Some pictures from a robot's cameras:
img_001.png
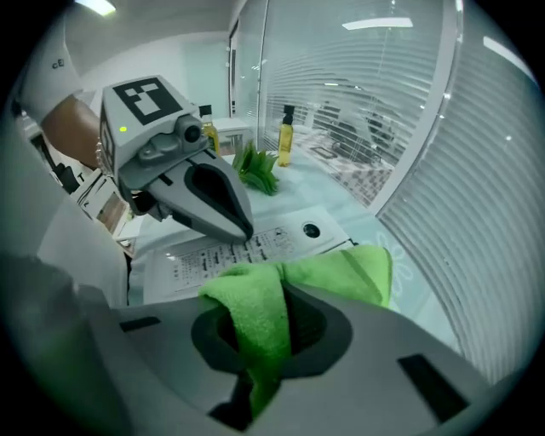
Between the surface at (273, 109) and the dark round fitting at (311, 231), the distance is 98.7 cm.
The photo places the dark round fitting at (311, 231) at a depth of 16.3 cm.
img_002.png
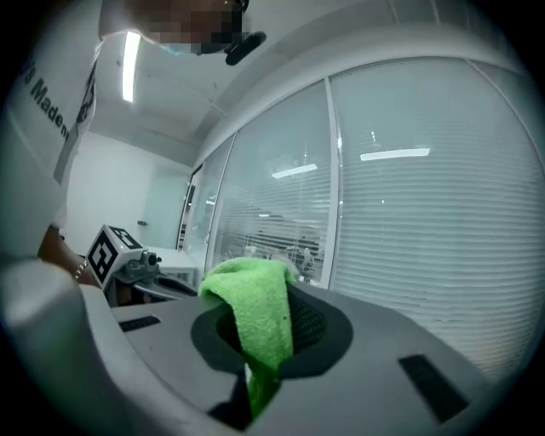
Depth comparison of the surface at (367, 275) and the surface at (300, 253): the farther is the surface at (300, 253).
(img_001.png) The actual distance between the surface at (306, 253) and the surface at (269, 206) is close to 18.5 cm.
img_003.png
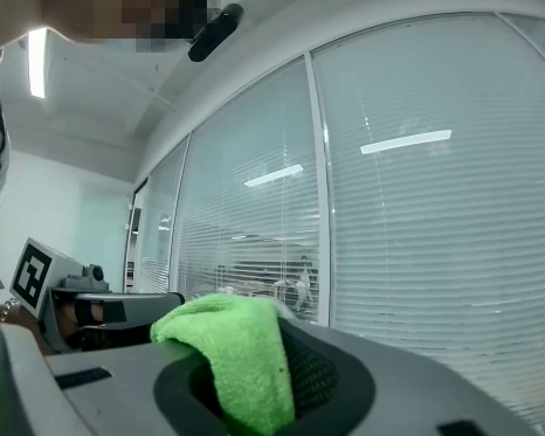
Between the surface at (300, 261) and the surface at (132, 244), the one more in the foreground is the surface at (300, 261).
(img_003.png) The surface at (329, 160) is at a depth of 59.2 cm.
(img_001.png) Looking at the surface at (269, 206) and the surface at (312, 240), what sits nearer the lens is the surface at (312, 240).
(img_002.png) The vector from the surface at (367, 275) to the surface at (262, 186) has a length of 72.0 cm.
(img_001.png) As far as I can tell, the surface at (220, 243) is 13.8 cm from the camera.
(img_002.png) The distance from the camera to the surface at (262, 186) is 80.7 cm.
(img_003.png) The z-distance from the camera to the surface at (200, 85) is 162.3 cm.
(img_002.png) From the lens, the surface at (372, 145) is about 40.8 cm away.
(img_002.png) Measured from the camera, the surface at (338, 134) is 51.3 cm away.
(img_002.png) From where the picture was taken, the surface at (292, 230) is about 59.4 cm away.
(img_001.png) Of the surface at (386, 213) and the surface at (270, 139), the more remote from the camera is the surface at (270, 139).
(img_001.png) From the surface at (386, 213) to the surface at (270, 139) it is 95.3 cm.
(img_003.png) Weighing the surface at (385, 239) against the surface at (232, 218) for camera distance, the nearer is the surface at (385, 239).
